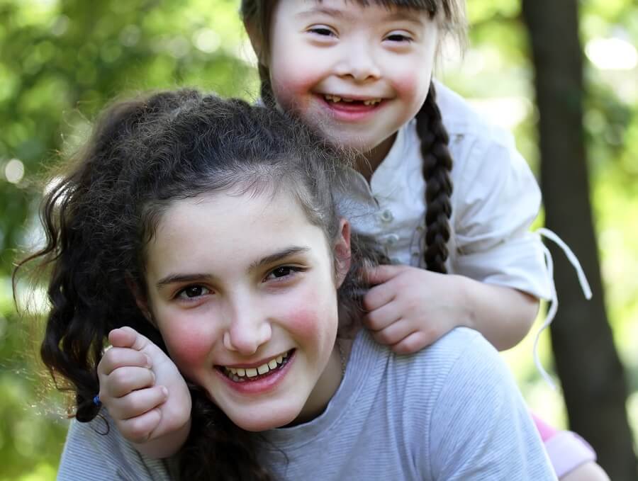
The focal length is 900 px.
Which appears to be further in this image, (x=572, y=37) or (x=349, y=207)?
(x=572, y=37)

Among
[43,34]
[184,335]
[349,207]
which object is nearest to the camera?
[184,335]

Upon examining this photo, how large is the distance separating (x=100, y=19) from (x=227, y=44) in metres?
0.59

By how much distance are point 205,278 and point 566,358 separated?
313 cm

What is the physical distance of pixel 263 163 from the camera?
2006 millimetres

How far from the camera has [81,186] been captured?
225 centimetres

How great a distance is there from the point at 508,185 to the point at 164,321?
1.11 m

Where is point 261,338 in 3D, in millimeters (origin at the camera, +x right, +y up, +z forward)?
(-121, -206, 1875)

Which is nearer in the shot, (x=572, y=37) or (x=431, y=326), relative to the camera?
(x=431, y=326)

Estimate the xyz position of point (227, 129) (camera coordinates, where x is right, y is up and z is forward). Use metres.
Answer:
(-0.21, 0.25, 2.04)

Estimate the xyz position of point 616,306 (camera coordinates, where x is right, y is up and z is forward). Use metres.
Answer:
(2.26, -0.50, 6.82)

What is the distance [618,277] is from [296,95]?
4896mm

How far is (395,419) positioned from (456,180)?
740mm

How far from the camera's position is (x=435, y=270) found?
2.55 metres

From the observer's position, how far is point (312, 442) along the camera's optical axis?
2.18 meters

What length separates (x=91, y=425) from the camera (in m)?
2.17

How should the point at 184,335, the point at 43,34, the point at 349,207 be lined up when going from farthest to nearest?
the point at 43,34, the point at 349,207, the point at 184,335

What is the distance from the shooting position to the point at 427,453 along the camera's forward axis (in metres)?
2.11

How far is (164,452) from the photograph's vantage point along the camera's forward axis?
2082 millimetres

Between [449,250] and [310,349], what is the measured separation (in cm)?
74

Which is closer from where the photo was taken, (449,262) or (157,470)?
(157,470)

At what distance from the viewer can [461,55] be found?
2656mm

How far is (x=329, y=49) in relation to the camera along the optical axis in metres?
2.23
